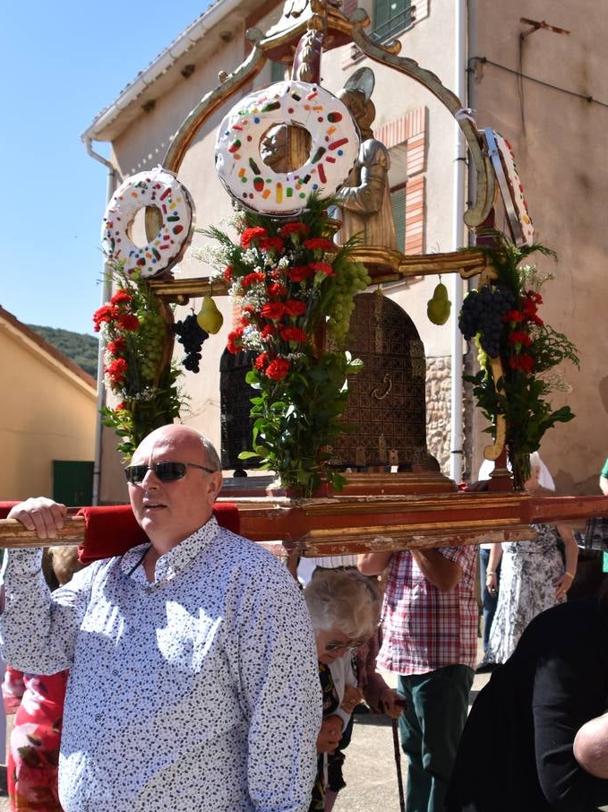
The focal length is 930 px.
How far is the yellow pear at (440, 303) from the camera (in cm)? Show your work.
Edges: (441, 281), (441, 326)
Actual size ≈ 21.2 cm
Apparent size = 326 − 281 = 45 px
Distance = focal length × actual size / apparent size = 930 × 21.2 / 45 = 438.1 cm
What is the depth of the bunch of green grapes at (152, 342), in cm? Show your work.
Edges: (150, 309), (155, 383)
Actual size ≈ 36.0 cm
Apparent size = √((155 − 150)² + (383 − 309)²) = 74 px
Distance = focal length × actual size / apparent size = 930 × 36.0 / 74 = 452.4 cm
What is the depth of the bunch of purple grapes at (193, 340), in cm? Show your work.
Edges: (186, 315), (199, 370)
Actual size ≈ 27.8 cm
Apparent size = √((199 − 186)² + (370 − 315)²) = 57 px
Distance = focal length × actual size / apparent size = 930 × 27.8 / 57 = 453.6 cm
